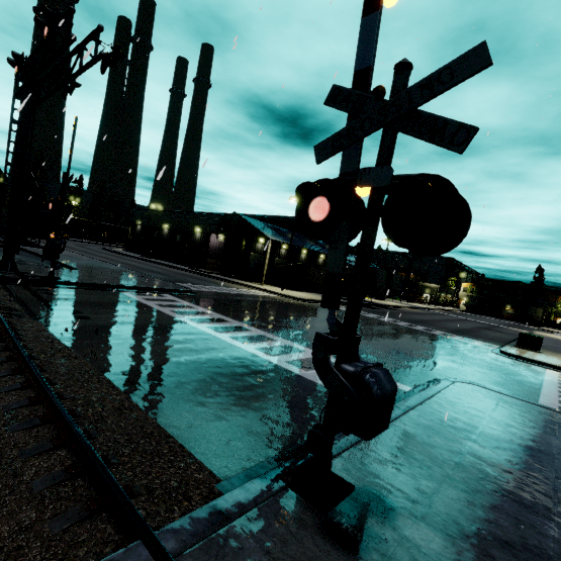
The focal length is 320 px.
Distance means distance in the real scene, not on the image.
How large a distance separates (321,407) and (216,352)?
3.90m

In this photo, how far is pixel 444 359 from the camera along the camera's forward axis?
15.2m

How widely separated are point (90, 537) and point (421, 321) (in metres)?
33.1

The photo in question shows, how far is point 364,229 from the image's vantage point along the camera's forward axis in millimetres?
3831

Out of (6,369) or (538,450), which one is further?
(538,450)

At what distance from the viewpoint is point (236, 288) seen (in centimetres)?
3071

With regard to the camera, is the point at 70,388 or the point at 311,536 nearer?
the point at 311,536

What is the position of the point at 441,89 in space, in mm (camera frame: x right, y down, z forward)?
(1608, -1906, 3341)

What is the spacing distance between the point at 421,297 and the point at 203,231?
50.4 meters

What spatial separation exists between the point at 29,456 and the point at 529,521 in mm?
6286

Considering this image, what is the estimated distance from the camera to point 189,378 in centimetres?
730

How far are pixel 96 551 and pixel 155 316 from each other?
10.6m

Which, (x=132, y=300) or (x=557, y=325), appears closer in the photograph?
(x=132, y=300)

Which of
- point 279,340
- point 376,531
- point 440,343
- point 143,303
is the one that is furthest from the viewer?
point 440,343

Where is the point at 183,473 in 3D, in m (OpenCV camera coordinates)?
(-1.24, 2.47, 4.01)

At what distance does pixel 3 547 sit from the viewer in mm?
2620

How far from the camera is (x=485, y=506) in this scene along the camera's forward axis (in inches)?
167

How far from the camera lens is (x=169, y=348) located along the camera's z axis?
30.2 feet

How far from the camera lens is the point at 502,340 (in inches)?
1152

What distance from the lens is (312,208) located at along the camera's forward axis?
4.10 metres

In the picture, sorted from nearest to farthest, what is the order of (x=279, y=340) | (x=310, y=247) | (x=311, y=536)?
1. (x=311, y=536)
2. (x=279, y=340)
3. (x=310, y=247)

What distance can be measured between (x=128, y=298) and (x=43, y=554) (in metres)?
14.1

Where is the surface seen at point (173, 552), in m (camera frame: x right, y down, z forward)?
(-0.94, 2.38, 2.73)
